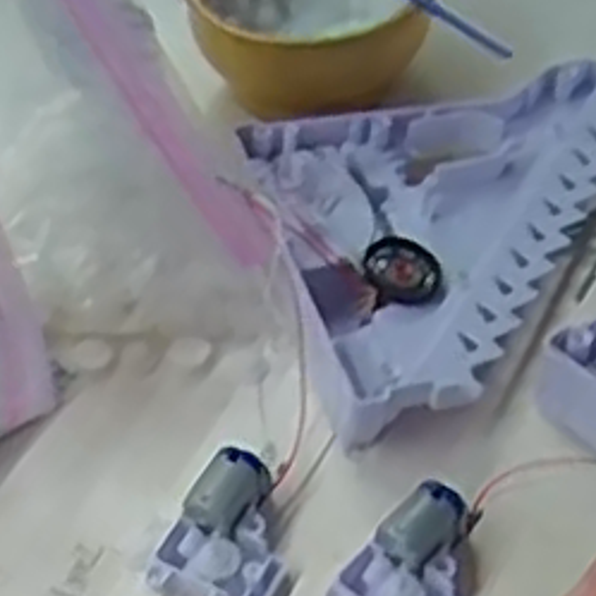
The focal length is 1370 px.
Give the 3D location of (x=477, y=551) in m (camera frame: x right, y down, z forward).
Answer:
(0.054, 0.076, 0.415)

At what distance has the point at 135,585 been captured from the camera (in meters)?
0.407

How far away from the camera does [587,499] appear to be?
411mm

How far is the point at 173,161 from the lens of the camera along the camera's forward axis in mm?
454

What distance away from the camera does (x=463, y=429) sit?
44.6 centimetres

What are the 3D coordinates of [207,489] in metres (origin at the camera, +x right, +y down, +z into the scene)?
(-0.027, 0.057, 0.406)

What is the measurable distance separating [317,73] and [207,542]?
19.2 cm

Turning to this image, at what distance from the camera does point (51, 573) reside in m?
0.410

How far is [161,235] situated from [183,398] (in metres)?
0.057

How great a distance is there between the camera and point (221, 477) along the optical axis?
1.338ft

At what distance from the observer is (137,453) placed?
443 mm

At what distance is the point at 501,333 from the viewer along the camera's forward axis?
0.452m

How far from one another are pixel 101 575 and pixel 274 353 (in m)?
0.104

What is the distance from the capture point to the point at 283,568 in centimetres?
40.7

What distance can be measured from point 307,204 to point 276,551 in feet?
0.425

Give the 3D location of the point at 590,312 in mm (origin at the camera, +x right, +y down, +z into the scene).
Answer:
(98, 5, 480)
